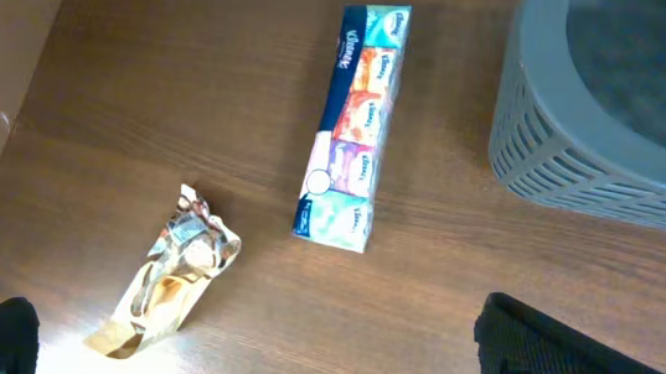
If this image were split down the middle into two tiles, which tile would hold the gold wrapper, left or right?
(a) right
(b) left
(b) left
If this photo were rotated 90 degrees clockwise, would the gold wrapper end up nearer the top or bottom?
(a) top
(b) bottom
(a) top
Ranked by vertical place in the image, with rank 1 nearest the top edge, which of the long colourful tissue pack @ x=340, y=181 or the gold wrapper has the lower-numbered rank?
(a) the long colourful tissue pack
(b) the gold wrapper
(a) the long colourful tissue pack
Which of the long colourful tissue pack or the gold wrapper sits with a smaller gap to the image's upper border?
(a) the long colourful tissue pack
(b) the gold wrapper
(a) the long colourful tissue pack
